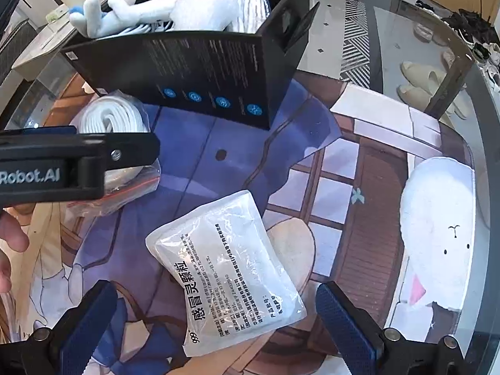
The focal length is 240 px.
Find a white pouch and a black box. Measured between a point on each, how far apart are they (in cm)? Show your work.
White pouch: at (217, 250), depth ≈ 13.1 cm
Black box: at (230, 76), depth ≈ 11.6 cm
Difference in the image plane ≈ 9.5 cm
Depth difference = 13.1 − 11.6 = 1.5 cm
Distance = √(difference in the image plane² + depth difference²) = √(9.5² + 1.5²) = 9.6 cm
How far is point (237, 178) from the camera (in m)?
0.15
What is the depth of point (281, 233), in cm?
13.4
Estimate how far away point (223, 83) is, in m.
0.12
